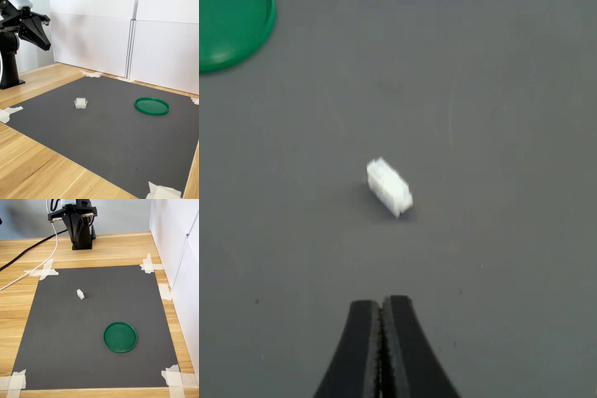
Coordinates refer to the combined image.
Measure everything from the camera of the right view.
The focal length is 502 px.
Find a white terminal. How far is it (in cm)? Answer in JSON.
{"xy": [388, 187], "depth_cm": 26.1}
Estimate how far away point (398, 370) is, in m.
0.14
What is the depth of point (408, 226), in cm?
27.1
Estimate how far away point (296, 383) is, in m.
0.25
